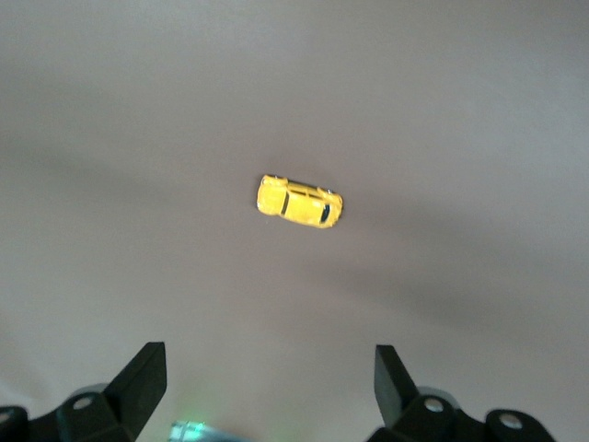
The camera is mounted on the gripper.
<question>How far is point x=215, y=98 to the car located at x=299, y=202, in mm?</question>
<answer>About 157 mm, straight-line.</answer>
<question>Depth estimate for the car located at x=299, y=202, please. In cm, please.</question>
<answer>Roughly 42.2 cm.</answer>
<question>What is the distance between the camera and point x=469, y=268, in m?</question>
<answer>I'd say 0.475 m.</answer>
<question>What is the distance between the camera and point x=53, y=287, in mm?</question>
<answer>Its depth is about 523 mm.</answer>
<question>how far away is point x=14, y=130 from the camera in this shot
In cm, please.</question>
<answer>About 44.6 cm.</answer>
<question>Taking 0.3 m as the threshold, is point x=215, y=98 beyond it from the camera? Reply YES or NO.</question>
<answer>YES</answer>
